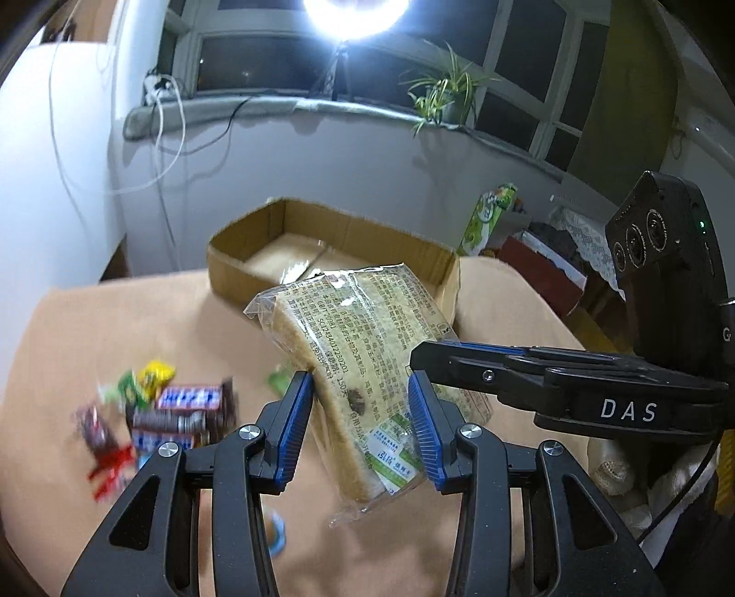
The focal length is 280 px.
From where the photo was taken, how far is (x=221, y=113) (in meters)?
0.467

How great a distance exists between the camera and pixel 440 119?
0.566m

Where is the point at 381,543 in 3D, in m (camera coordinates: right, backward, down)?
(0.014, -0.150, 0.172)

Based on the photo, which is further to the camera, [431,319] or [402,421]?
[431,319]

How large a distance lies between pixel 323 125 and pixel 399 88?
0.272 m

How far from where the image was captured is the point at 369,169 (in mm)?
700

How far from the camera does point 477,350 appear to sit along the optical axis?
4.20 inches

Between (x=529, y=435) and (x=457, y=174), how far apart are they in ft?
2.591

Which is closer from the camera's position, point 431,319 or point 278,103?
point 431,319

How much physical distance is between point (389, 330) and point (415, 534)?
0.165 m

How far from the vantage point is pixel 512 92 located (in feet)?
4.072

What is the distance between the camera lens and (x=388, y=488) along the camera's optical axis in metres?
0.100

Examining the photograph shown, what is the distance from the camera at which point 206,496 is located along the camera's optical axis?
0.136 meters

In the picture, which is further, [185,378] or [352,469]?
[185,378]

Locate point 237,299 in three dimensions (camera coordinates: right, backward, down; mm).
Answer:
(-133, -283, -7)

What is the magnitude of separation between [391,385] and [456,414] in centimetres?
3.8

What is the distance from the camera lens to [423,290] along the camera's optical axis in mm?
158
